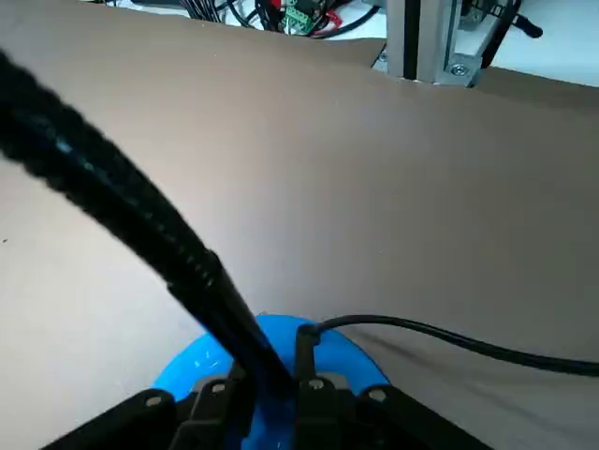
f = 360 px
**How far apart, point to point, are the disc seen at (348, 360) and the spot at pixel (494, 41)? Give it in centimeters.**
Roughly 28.0 cm in a straight line.

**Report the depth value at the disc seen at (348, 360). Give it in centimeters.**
17.0 cm or so.

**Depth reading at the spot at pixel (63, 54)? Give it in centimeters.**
The depth is 42.2 cm.

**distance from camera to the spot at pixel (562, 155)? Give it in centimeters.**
Approximately 21.9 cm.

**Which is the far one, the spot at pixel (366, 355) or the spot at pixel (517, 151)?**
The spot at pixel (517, 151), it's more distant.

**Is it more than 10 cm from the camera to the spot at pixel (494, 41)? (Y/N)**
Y

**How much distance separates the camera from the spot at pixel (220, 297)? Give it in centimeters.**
Looks like 7.1 cm.

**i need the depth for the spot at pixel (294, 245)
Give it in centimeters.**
About 22.5 cm from the camera.

